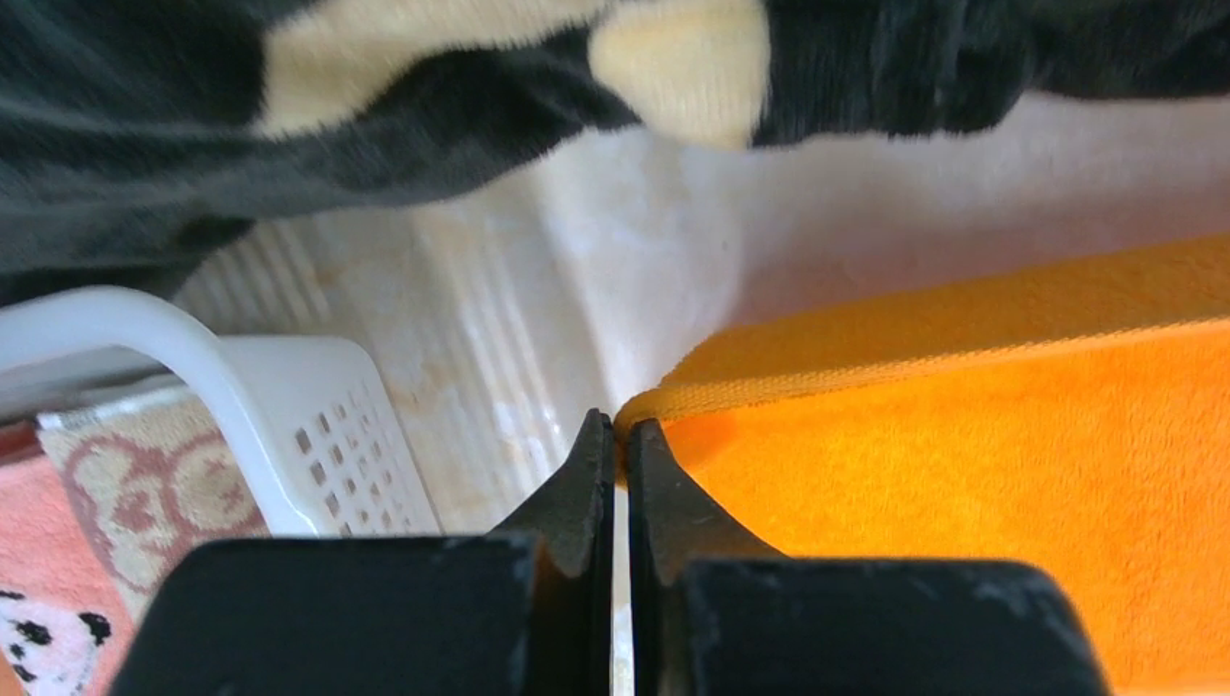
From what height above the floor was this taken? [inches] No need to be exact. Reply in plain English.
The camera is 9 inches above the floor.
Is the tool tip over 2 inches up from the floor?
yes
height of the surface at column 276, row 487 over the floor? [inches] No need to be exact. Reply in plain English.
Relative to the floor, the height of the surface at column 276, row 487 is 4 inches.
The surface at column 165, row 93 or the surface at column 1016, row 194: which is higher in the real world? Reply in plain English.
Of the surface at column 165, row 93 and the surface at column 1016, row 194, the surface at column 165, row 93 is higher.
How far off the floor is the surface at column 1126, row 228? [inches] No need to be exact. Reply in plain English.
Relative to the floor, the height of the surface at column 1126, row 228 is 0 inches.
